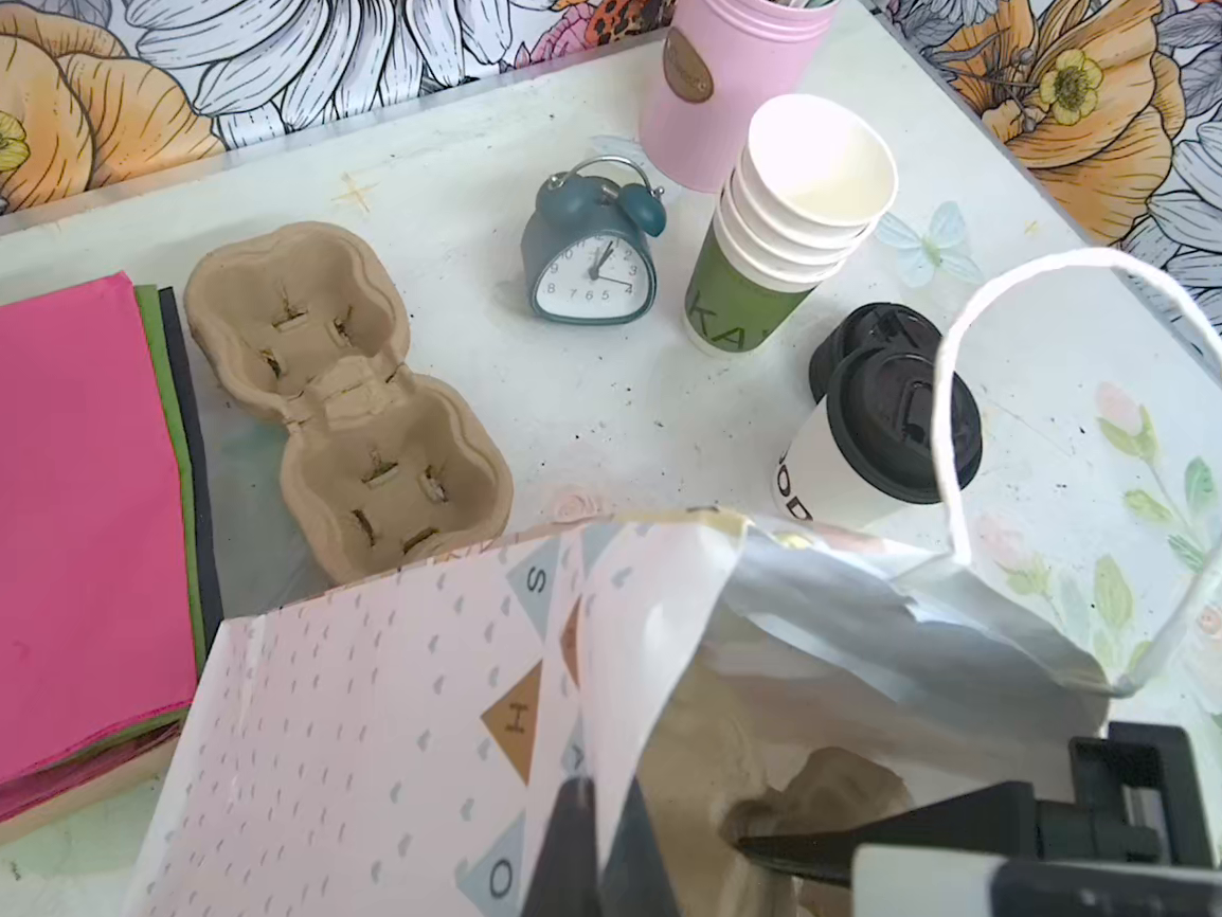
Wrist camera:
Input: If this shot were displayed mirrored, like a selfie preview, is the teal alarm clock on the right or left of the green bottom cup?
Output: right
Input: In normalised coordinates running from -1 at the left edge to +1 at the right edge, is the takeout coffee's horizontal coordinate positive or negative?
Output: positive
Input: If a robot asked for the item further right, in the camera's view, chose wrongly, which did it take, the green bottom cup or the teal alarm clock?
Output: the teal alarm clock
